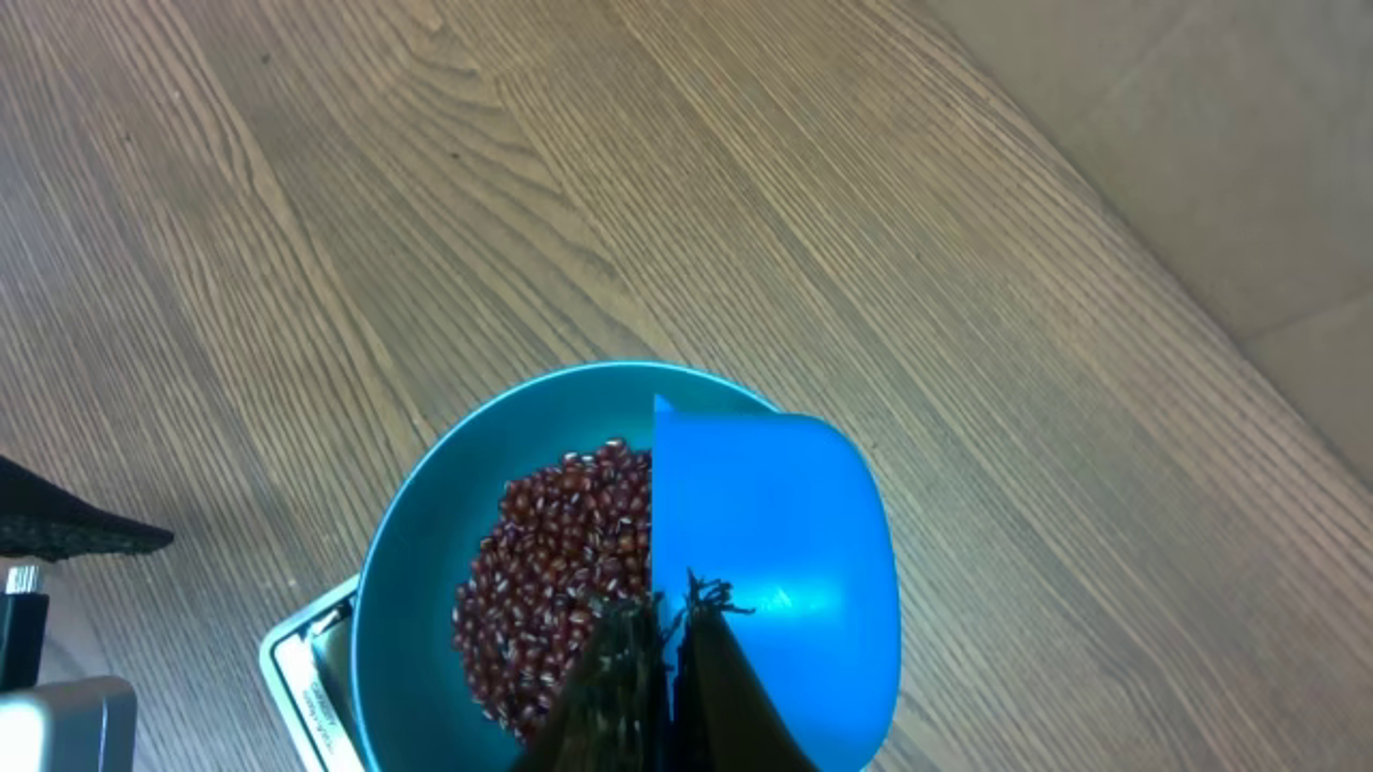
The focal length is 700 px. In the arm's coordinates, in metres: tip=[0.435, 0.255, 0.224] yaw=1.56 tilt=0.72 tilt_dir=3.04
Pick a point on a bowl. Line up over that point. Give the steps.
Bowl: pixel (584, 406)
Where the gripper would land: (642, 605)
Gap right in the picture ~ -0.025 m
Gap up in the picture ~ 0.071 m
Picture right, in the arm's axes = (cos(yaw), sin(yaw)) = (cos(1.56), sin(1.56)) = (0.011, 1.000)
Picture up, in the arm's axes = (-sin(yaw), cos(yaw)) = (-1.000, 0.011)
Move = gap right * picture right + gap up * picture up = -0.025 * (0.011, 1.000) + 0.071 * (-1.000, 0.011) = (-0.071, -0.024) m
Target = tip + move = (0.435, 0.255) + (-0.071, -0.024) = (0.364, 0.231) m
Distance to move = sqrt((-0.071)**2 + (-0.024)**2) = 0.075 m
Lined up before the move (within 0.02 m)? 0.075 >= 0.02, so no
